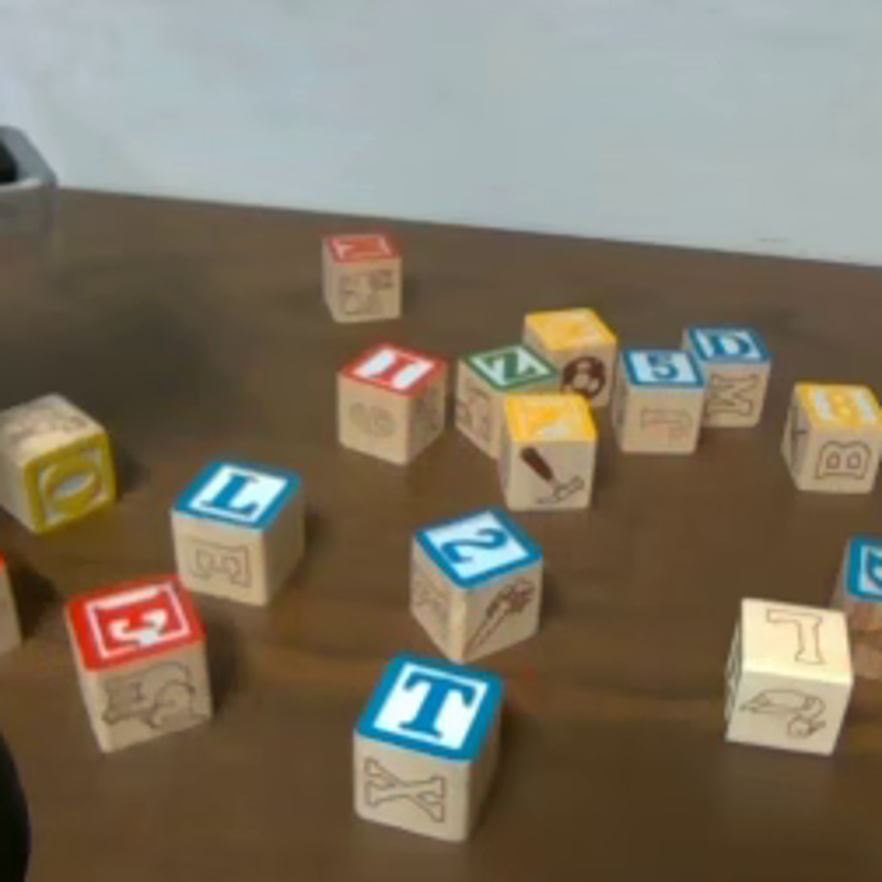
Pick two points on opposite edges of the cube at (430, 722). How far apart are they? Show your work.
Physical span ≈ 4.1 cm
Opposite edges: (409, 828), (442, 663)
Span in pixels = sqrt((442 - 409)^2 + (828 - 663)^2) = 168 px
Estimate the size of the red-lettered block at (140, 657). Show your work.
Physical span ≈ 4.1 cm
Opposite edges: (121, 585), (161, 734)
Span in pixels = sqrt((161 - 121)^2 + (734 - 585)^2) = 154 px
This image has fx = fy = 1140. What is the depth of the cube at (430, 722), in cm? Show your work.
Depth = focal length * physical span / span in pixels = 1140 * 4.1 / 168 = 27.8 cm
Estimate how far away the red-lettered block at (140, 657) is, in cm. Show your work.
Depth = focal length * physical span / span in pixels = 1140 * 4.1 / 154 = 30.4 cm
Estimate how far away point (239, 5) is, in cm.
56.2
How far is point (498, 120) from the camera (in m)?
0.593
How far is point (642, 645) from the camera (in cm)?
35.5
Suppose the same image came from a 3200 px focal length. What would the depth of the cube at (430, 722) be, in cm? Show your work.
Depth = focal length * physical span / span in pixels = 3200 * 4.1 / 168 = 78.1 cm
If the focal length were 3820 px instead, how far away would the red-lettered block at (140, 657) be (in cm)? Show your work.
Depth = focal length * physical span / span in pixels = 3820 * 4.1 / 154 = 101.7 cm
